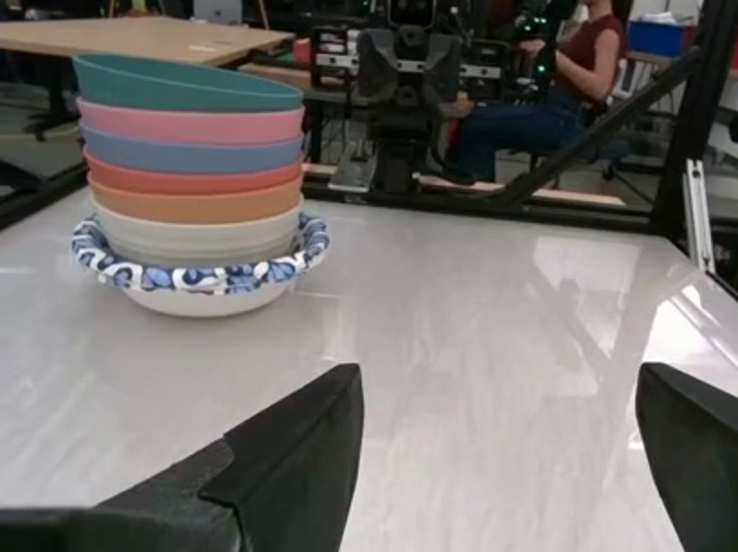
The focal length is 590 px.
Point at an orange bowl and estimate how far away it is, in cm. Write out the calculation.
Location: (251, 205)
Endpoints: (98, 199), (297, 199)
Span in pixels = 297 − 98 = 199 px
Real span ≈ 14.0 cm
Depth = focal length × real span ÷ span in pixels = 590 × 14.0 ÷ 199 = 41.5 cm
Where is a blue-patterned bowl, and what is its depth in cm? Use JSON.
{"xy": [222, 292], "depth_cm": 42.6}
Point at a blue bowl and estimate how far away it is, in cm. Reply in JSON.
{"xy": [126, 151], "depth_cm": 38.8}
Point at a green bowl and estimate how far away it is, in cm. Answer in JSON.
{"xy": [130, 81], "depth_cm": 37.0}
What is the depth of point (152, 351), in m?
0.42
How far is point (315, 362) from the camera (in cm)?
44.4
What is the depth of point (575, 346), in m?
0.53
